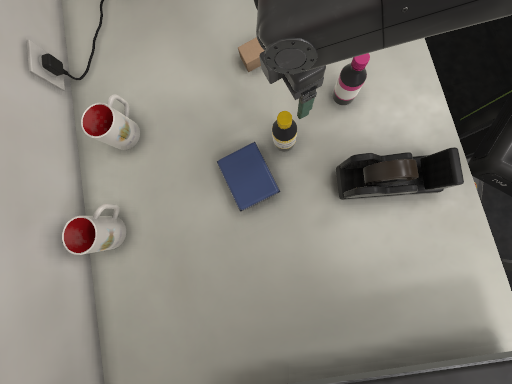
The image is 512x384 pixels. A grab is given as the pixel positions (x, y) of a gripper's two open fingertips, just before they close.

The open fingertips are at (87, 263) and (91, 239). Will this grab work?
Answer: Yes

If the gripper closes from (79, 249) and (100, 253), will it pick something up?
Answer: No

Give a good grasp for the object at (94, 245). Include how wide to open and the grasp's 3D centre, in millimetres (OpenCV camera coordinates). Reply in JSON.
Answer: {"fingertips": [[90, 214], [97, 253]], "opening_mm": 90, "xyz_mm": [-362, 93, 521]}

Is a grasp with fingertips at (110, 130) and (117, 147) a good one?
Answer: Yes

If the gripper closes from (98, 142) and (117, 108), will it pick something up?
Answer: Yes

